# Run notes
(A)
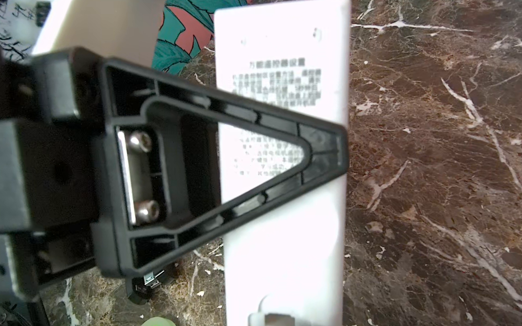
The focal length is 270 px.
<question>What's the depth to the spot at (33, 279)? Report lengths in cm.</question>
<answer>7.6</answer>
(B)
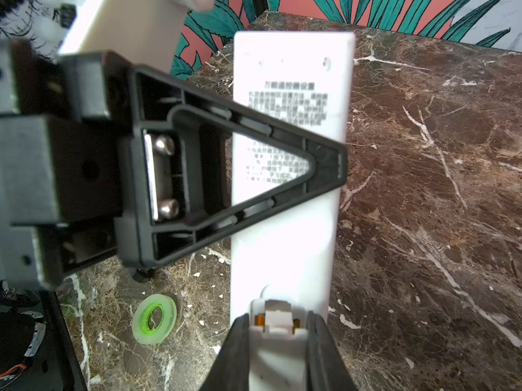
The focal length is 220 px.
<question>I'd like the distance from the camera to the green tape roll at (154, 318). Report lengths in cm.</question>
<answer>27.8</answer>
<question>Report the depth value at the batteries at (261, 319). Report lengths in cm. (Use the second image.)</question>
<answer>9.2</answer>
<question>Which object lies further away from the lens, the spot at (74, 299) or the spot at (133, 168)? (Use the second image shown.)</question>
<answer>spot at (74, 299)</answer>
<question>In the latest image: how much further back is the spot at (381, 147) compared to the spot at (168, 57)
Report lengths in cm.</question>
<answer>18.7</answer>
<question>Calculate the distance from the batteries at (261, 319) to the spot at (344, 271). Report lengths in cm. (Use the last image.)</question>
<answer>17.9</answer>
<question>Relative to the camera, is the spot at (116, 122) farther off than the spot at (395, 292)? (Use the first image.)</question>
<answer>No</answer>
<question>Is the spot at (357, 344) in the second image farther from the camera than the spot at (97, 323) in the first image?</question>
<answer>No</answer>
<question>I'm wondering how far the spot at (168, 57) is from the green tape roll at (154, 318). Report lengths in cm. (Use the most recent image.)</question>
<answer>27.8</answer>
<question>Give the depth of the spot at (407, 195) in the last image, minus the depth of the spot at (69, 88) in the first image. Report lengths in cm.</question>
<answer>17.8</answer>
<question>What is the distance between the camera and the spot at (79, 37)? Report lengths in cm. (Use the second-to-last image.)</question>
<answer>10.5</answer>
